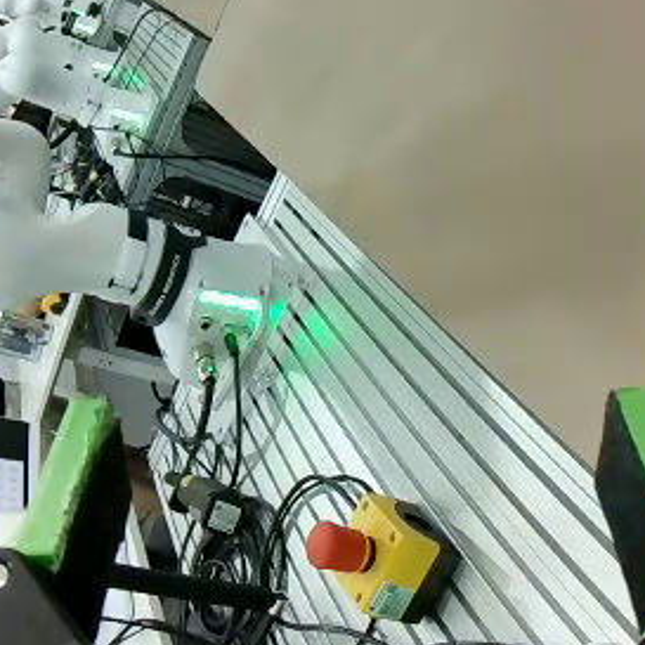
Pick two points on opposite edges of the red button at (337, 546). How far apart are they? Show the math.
Real size ≈ 4.8 cm
Edges: (308, 546), (372, 546)
Size in the image = 372 - 308 = 64 px
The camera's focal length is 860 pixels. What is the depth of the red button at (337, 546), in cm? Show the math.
Distance from the camera = focal length × real size / size in the image = 860 × 4.8 / 64 = 64.5 cm
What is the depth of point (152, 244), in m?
0.98
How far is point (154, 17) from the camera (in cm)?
260.3
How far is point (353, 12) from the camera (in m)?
0.76
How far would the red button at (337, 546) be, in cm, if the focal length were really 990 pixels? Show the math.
Distance from the camera = focal length × real size / size in the image = 990 × 4.8 / 64 = 74.2 cm
